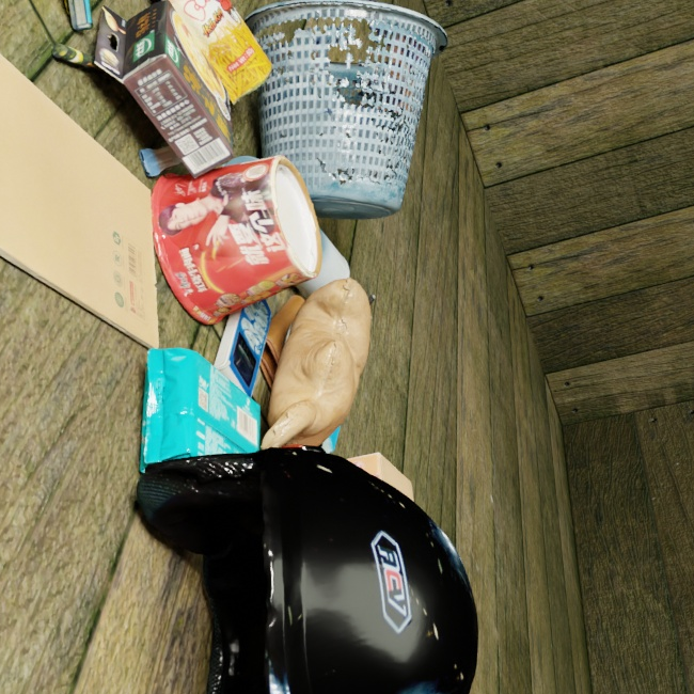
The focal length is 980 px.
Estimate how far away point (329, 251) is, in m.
0.995
